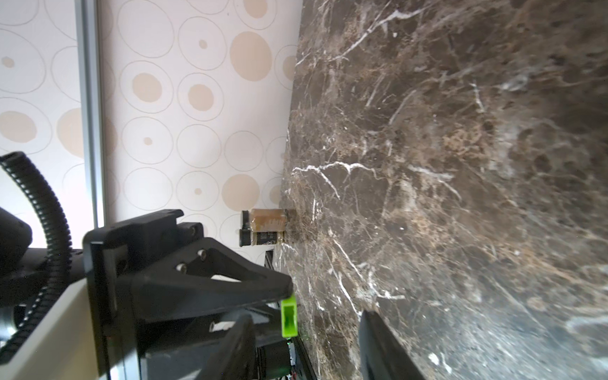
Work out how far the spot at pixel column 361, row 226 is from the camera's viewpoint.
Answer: 30.1 centimeters.
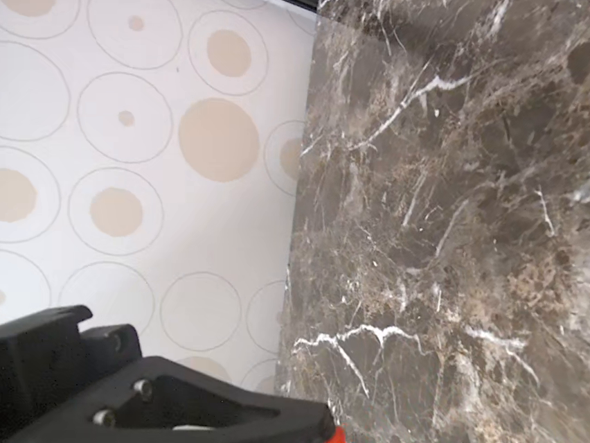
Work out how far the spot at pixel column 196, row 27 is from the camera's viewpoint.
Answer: 69.9 centimeters.
